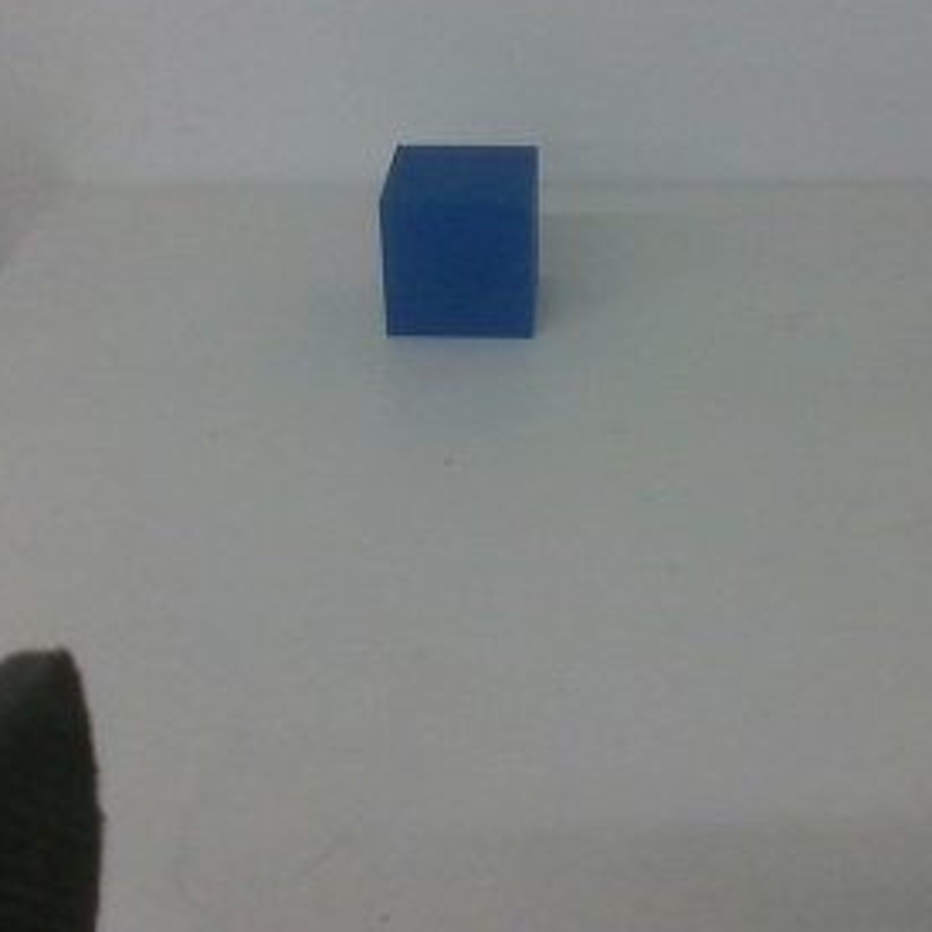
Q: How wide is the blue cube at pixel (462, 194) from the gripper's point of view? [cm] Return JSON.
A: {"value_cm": 5.1}
